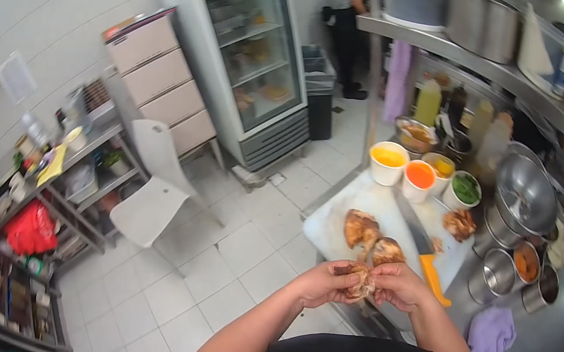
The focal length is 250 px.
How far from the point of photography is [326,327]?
1113 millimetres

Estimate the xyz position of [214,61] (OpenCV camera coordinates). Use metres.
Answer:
(-0.313, -0.565, 1.105)

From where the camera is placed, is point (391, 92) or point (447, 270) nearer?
point (447, 270)

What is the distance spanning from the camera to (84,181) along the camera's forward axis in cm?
127.3

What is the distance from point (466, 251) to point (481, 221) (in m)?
0.09

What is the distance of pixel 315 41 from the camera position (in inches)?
88.74

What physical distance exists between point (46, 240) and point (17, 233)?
25.4 centimetres

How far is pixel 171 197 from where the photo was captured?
1297 mm

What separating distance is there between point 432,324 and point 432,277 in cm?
18.0

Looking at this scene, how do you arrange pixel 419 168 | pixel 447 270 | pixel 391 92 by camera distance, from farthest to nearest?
pixel 391 92, pixel 419 168, pixel 447 270

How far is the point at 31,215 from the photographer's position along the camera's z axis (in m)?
0.97

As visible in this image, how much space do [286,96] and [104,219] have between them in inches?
67.47

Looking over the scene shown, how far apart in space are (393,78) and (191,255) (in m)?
1.50

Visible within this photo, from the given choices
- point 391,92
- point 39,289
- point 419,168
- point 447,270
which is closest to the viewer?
point 447,270

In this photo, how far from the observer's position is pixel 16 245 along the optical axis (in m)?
0.91

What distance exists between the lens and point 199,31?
100.1 centimetres

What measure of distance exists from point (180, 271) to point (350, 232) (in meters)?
1.29

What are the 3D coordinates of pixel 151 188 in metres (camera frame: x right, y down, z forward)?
(-0.780, 0.074, 1.375)

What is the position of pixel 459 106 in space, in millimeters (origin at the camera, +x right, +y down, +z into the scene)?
(588, -229, 652)

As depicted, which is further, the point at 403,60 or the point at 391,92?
the point at 391,92

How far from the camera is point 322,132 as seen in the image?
1.95 metres

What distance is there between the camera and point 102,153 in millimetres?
1352
